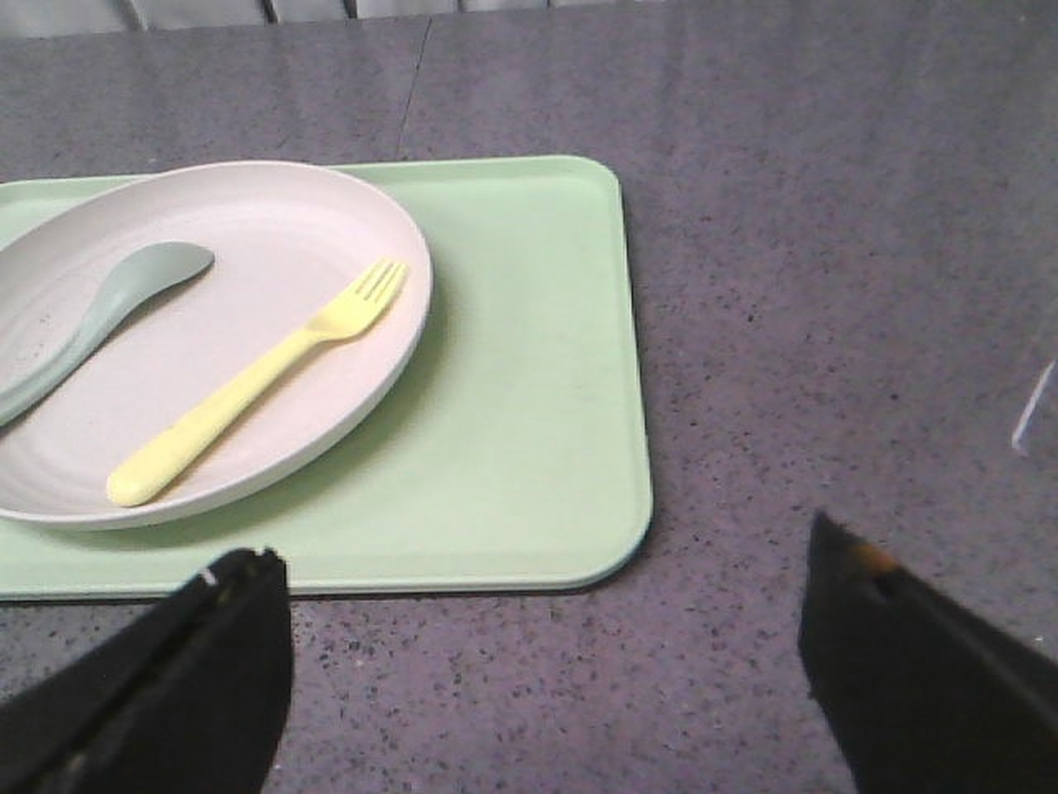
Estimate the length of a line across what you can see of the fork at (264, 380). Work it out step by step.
Physical size: about 16.0 cm
Edge pixels: (112, 500), (406, 268)
Apparent size = sqrt((406 - 112)^2 + (500 - 268)^2) = 375 px
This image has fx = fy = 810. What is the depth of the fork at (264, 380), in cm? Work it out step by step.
Distance from the camera = focal length * physical size / apparent size = 810 * 16.0 / 375 = 34.6 cm
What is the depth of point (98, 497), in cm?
32.6
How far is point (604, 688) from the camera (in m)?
0.260
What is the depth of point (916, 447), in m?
0.315
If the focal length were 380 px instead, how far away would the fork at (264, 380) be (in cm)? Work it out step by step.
Distance from the camera = focal length * physical size / apparent size = 380 * 16.0 / 375 = 16.2 cm
